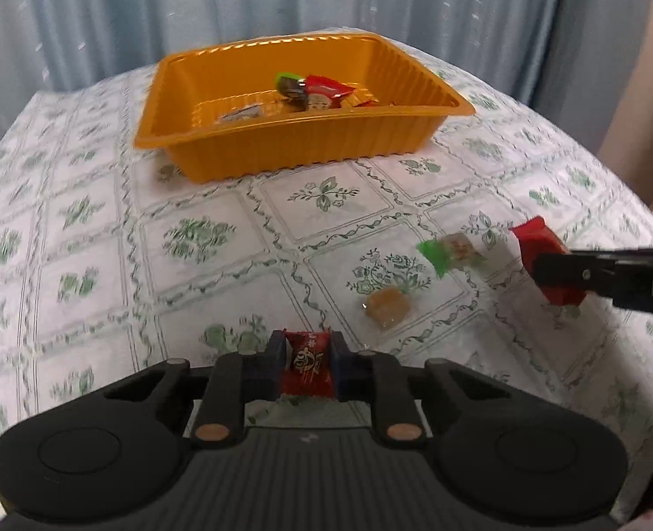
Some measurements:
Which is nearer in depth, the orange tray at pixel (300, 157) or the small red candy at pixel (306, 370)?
The small red candy.
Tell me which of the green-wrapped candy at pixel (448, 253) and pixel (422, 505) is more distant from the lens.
The green-wrapped candy at pixel (448, 253).
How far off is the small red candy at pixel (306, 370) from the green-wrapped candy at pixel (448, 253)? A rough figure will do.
0.14 m.
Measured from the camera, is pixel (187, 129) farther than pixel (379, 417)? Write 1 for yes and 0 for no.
1
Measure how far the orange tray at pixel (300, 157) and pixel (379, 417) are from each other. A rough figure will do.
0.23 m.
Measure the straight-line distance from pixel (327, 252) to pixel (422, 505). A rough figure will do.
0.18 m.
